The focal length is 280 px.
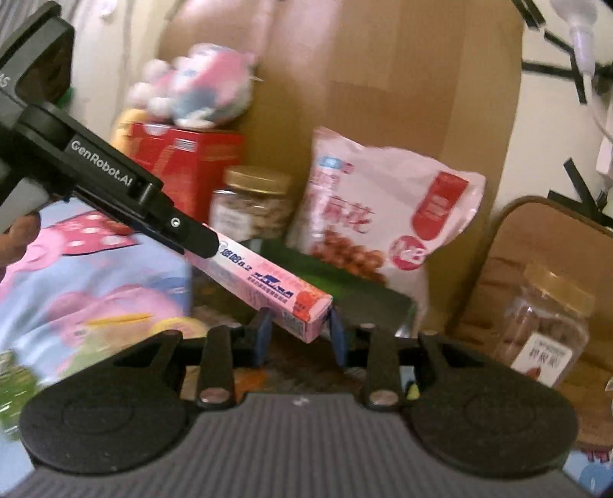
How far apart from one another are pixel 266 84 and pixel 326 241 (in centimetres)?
29.4

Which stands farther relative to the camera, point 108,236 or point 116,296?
point 108,236

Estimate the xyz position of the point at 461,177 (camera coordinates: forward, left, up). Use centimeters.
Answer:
(31.5, -20.7, 8.7)

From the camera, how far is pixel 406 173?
329 mm

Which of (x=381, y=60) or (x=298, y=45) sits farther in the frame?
(x=298, y=45)

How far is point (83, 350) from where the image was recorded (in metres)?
0.187

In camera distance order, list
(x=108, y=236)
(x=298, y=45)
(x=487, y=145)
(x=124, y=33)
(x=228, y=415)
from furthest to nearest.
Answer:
1. (x=124, y=33)
2. (x=108, y=236)
3. (x=298, y=45)
4. (x=487, y=145)
5. (x=228, y=415)

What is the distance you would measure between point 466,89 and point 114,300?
51.4 centimetres

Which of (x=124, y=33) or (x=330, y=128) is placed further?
(x=124, y=33)

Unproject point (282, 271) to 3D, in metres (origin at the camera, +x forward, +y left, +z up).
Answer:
(0.166, 0.009, -0.015)

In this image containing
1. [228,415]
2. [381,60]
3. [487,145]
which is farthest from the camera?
[381,60]

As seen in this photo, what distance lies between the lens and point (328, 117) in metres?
0.391

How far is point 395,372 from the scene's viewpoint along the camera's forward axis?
0.066m

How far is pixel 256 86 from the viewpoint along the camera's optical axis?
1.442ft

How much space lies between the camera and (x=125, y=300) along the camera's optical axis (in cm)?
29.5

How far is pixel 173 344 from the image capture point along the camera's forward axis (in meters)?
0.077

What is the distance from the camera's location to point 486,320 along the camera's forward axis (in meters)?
0.318

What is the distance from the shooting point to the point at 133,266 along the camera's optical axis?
364 millimetres

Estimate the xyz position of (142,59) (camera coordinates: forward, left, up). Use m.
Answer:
(0.588, 0.436, 0.519)

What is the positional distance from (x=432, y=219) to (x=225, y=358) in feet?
1.018

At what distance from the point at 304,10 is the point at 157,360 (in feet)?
1.679

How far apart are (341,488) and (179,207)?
1.400 feet

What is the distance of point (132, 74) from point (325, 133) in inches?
25.56
